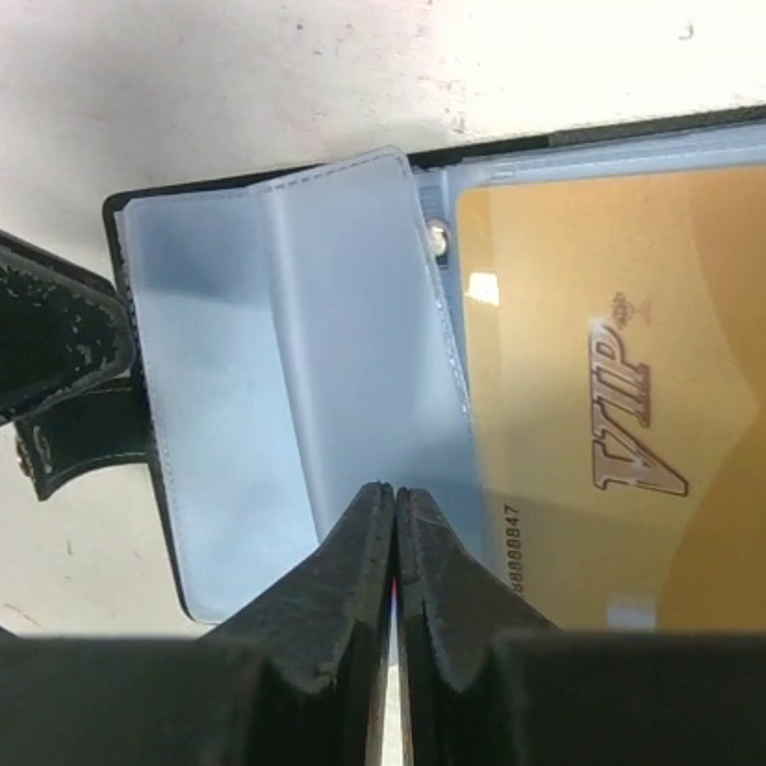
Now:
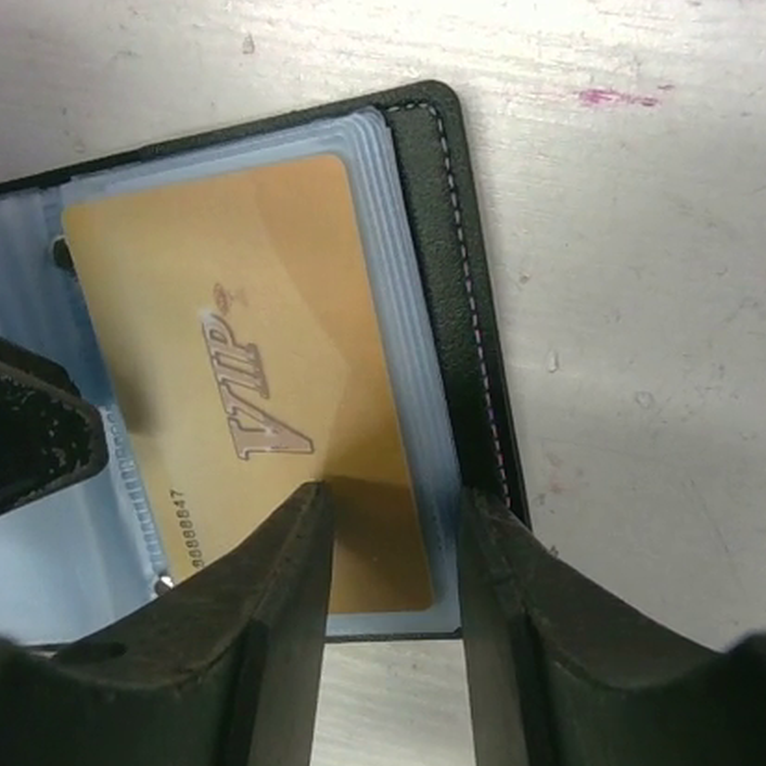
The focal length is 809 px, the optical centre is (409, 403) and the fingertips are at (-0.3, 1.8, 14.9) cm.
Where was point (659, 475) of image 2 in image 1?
out of view
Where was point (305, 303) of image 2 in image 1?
[721, 328]
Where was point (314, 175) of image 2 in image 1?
out of view
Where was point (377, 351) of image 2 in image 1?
out of view
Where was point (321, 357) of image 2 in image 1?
[725, 390]
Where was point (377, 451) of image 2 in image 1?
[764, 506]
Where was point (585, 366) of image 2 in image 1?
out of view
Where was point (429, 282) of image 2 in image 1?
out of view
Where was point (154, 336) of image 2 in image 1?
[530, 341]
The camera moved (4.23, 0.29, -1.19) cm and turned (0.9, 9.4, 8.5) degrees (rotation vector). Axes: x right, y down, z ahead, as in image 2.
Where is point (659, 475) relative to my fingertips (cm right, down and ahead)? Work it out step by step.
Same point in image 1: out of view, so can't triangulate
Estimated depth ≈ 14.6 cm
Right of the camera = (x - centre x) · depth / focal length = (659 - 409) · 14.6 / 809 = 4.5 cm
Down from the camera = (y - centre y) · depth / focal length = (475 - 403) · 14.6 / 809 = 1.3 cm
From the fingertips = (right, down, depth) - fingertips = (4.5, 1.3, 14.6) - (-0.3, 1.8, 14.9) = (4.8, -0.5, -0.3) cm
Between the fingers? maybe
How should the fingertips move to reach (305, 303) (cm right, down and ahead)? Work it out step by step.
Same point in image 1: (721, 328)
Lens distortion: small
With the camera's turn undone = (721, 328) rotated by (-0.9, -9.4, -8.5) degrees = (564, 310)
Parallax in x = 564 - 305 = 259 px
Pixels from centre = 564 - 409 = 155 px
Depth = (focal length · move right - pixels from centre · move ahead) / parallax = (809 · 4.23 - 155 · (-1.19)) / 259 = (3422.07 - (-184.45)) / 259 = 3606.52 / 259 = 13.9 cm
Right of the camera = (x - centre x) · depth / focal length = (305 - 409) · 13.9 / 809 = -1.8 cm
Down from the camera = (y - centre y) · depth / focal length = (303 - 403) · 13.9 / 809 = -1.7 cm
From the fingertips = (right, down, depth) - fingertips = (-1.8, -1.7, 13.9) - (-0.3, 1.8, 14.9) = (-1.5, -3.5, -1.0) cm
Between the fingers? no
